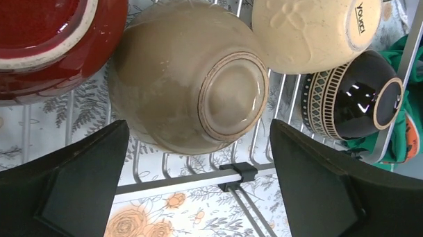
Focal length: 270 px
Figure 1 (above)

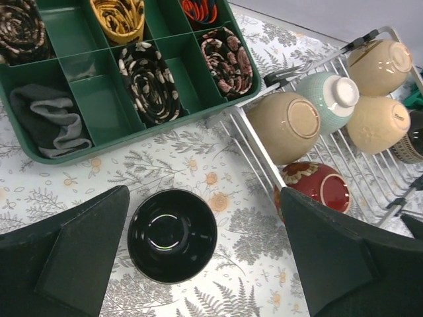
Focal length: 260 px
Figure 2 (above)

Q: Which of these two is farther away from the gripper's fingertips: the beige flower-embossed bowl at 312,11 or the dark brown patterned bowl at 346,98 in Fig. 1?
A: dark brown patterned bowl
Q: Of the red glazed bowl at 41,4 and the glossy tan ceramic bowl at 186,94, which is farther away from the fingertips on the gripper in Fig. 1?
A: red glazed bowl
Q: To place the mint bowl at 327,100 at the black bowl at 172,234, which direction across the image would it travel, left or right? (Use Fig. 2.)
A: left
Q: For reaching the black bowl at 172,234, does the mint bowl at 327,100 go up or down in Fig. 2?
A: down
